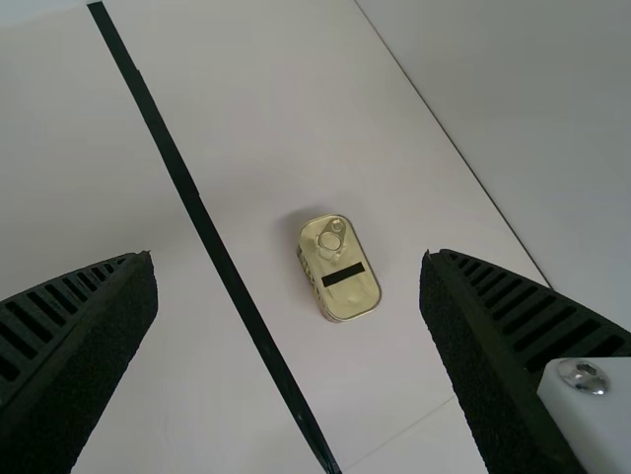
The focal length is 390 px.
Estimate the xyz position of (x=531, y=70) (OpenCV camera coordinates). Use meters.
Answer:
(0.194, -0.149, 0.345)

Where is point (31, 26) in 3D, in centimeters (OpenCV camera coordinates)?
(-34.0, -25.0, 45.8)

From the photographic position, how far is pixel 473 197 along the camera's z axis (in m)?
0.462

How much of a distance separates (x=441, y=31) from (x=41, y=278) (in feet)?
1.602

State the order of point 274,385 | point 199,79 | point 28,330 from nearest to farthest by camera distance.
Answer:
point 28,330, point 274,385, point 199,79

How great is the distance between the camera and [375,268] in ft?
1.384

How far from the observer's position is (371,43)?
511mm

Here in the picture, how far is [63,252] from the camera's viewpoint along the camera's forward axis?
1.270 feet

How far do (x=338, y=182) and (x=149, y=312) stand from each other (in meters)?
0.352

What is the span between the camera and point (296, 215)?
0.428m

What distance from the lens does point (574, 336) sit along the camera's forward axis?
74 millimetres

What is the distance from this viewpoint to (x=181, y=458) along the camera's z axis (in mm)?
347

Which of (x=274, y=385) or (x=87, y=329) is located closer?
(x=87, y=329)

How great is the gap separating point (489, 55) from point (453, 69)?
2.18 inches

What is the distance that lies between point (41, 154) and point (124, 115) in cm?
9.6

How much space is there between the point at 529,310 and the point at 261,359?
332 mm

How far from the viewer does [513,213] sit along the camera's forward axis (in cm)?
44.5

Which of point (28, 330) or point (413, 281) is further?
point (413, 281)

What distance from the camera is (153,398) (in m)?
0.359

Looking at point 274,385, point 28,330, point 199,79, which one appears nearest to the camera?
point 28,330

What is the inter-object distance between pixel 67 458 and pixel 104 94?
469mm

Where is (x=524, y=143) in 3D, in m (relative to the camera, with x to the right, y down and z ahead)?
(0.210, -0.094, 0.388)
